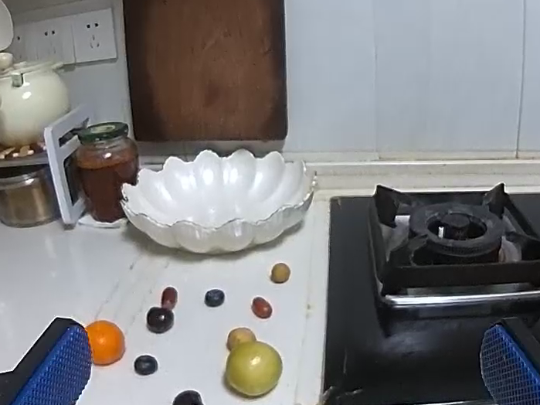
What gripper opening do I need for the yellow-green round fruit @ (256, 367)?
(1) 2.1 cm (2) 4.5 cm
2

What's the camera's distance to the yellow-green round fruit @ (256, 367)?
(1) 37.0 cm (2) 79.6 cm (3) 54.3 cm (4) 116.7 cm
1

